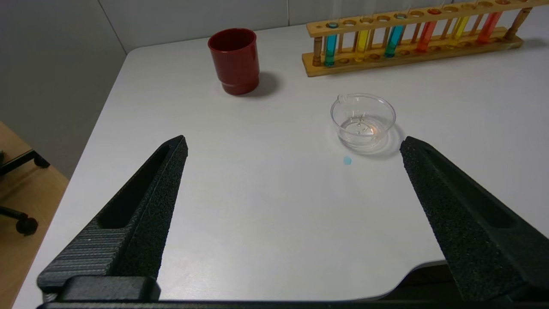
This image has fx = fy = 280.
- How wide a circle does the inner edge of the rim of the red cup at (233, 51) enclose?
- 7.5 centimetres
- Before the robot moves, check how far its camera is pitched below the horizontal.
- 50 degrees
